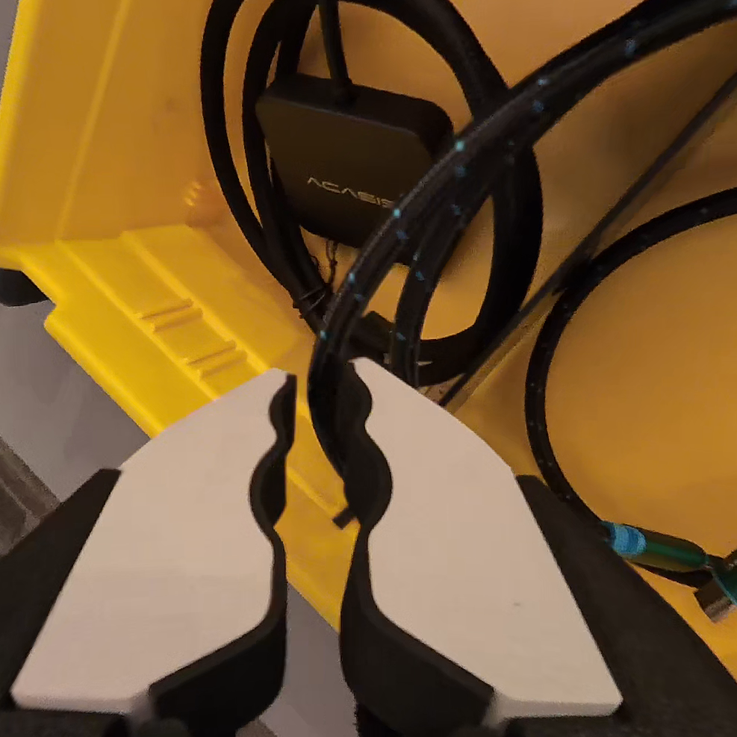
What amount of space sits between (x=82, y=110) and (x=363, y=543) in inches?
6.44

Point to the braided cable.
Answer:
(424,231)

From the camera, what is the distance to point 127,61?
0.590ft

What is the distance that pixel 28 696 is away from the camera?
5.8cm

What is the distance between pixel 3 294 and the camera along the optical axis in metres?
0.26

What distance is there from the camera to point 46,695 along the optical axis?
0.06 meters

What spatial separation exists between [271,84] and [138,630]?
0.16 metres

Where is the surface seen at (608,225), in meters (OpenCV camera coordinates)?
(0.063, -0.037, 0.169)

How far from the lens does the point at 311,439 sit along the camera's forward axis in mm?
202

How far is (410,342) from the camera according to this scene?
134 mm

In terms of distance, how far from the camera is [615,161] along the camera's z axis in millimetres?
191

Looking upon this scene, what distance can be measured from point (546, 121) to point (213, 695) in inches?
4.09

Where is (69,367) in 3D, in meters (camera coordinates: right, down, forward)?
(-0.177, 0.000, 0.344)

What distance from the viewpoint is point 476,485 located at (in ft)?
0.31
